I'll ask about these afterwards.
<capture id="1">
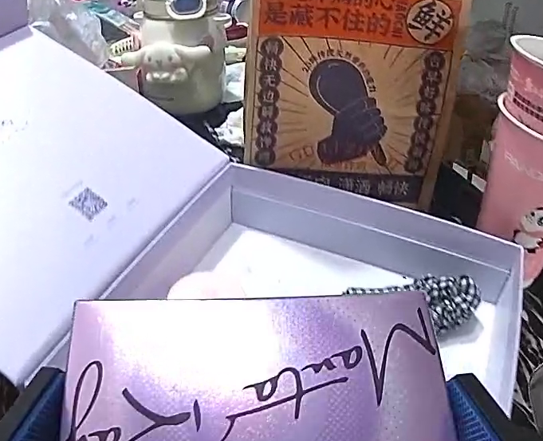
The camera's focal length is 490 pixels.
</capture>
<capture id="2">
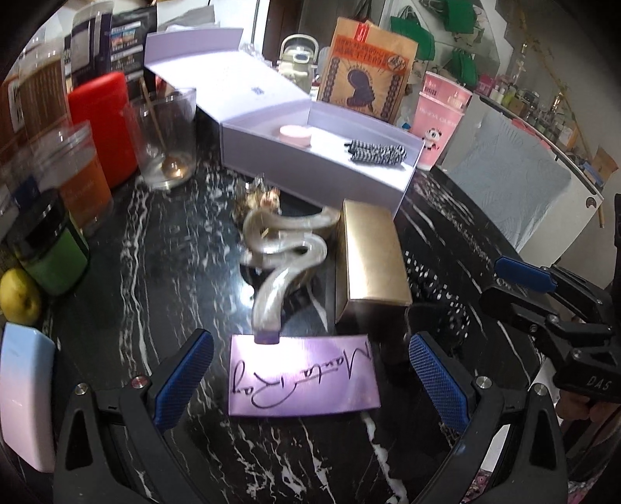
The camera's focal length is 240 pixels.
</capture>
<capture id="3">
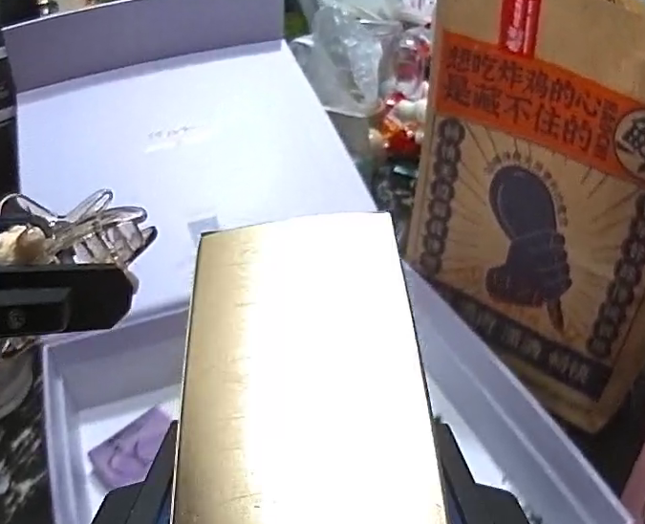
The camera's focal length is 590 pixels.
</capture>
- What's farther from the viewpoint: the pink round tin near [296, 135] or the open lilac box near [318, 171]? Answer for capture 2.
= pink round tin
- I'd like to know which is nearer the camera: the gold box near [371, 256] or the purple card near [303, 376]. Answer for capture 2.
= purple card
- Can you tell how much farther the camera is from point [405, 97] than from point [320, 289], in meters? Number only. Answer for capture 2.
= 1.53
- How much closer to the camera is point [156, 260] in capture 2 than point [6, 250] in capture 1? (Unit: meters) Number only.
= 0.07
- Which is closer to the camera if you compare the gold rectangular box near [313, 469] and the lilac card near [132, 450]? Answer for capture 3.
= gold rectangular box
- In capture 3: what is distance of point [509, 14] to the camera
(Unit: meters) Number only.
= 0.25
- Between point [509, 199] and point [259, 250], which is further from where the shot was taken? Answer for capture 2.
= point [509, 199]
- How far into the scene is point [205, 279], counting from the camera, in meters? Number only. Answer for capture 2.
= 0.18
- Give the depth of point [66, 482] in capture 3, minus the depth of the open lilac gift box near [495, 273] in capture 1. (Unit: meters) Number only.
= -0.07
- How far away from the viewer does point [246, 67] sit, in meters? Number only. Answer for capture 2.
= 0.31
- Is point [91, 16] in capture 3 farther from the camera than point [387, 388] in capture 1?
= Yep
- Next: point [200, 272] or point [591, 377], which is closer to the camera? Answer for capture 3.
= point [200, 272]
